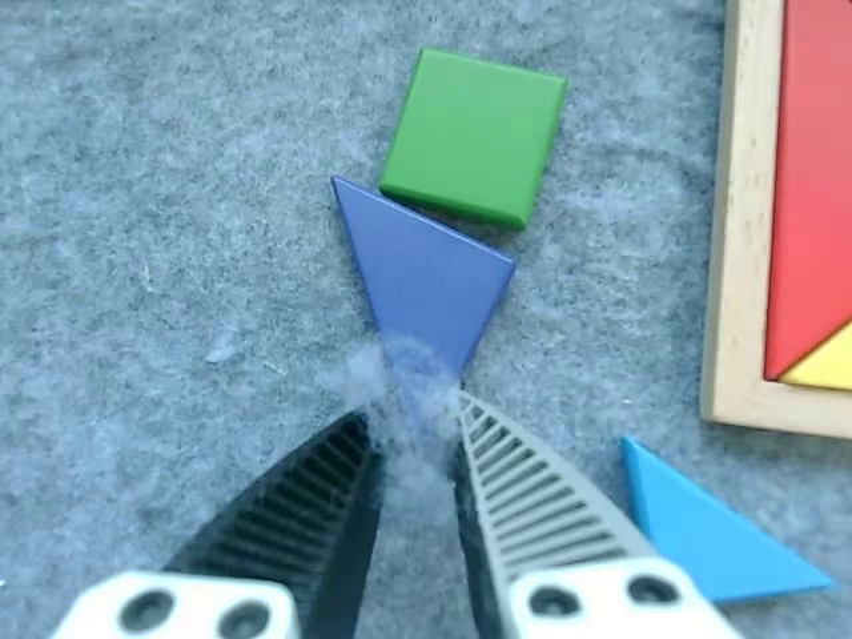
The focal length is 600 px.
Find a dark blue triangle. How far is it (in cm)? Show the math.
Location: (426, 274)
Endpoints: (375, 321), (426, 218)
Size in the image = √((426 − 375)² + (321 − 218)²) = 115 px
True size ≈ 2.5 cm
Distance from the camera = focal length × true size ÷ size in the image = 600 × 2.5 ÷ 115 = 13.0 cm
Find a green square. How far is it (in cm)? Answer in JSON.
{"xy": [471, 133], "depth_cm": 13.3}
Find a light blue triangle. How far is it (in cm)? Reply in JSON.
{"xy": [707, 531], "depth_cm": 11.7}
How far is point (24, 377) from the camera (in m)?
0.145
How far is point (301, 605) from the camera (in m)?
0.078
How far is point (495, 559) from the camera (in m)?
0.083
